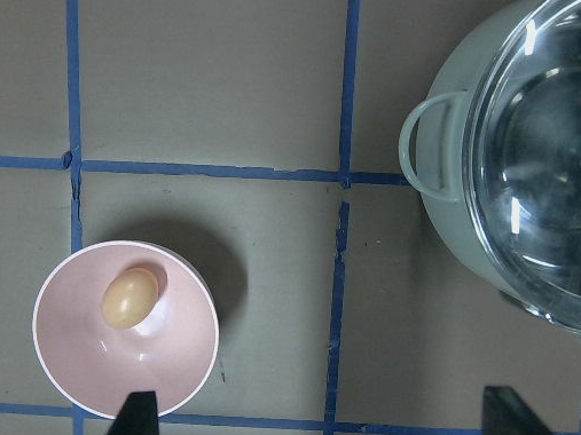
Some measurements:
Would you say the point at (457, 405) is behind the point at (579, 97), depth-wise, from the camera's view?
Yes

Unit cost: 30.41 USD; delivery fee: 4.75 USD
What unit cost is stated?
The stated unit cost is 30.41 USD.

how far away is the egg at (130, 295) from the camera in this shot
44.5 cm

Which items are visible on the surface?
A lidded pot, a bowl, an egg-like object and strips of tape.

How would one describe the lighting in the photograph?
The lighting is moderate, with soft shadows on the surface and bright reflections on the transparent lid.

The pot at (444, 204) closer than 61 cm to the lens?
Yes

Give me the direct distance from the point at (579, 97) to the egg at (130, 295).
39.6 cm

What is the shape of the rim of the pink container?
Round.

